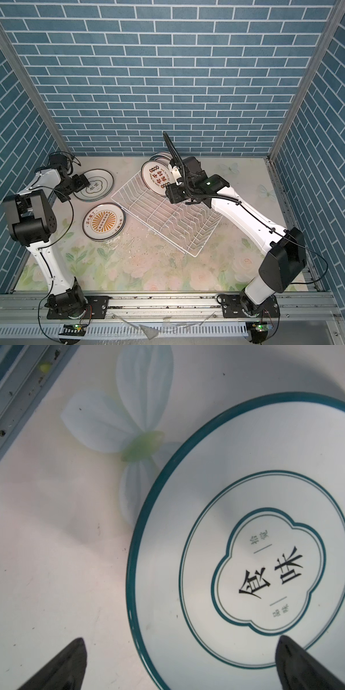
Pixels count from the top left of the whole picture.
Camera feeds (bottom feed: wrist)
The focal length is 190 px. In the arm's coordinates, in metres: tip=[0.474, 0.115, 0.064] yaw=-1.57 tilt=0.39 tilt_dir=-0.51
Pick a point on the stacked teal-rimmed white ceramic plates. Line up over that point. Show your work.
Stacked teal-rimmed white ceramic plates: at (284, 488)
Going straight down, the gripper lands at: (170, 618)
Error right in the image ≈ 0.077 m
Error up in the image ≈ 0.074 m
Image right, in the arm's axes = (cos(yaw), sin(yaw)) = (cos(-1.57), sin(-1.57)) = (0.001, -1.000)
Image up, in the arm's axes = (-sin(yaw), cos(yaw)) = (1.000, 0.001)
Move = error right * image right + error up * image up = 0.077 * (0.001, -1.000) + 0.074 * (1.000, 0.001) = (0.074, -0.077) m
New position = tip + move = (0.474, 0.115) + (0.074, -0.077) = (0.548, 0.038) m
Length of the move = sqrt(0.074^2 + (-0.077)^2) = 0.107 m
Lined up already (within 0.02 m)? 0.107 >= 0.02, so no
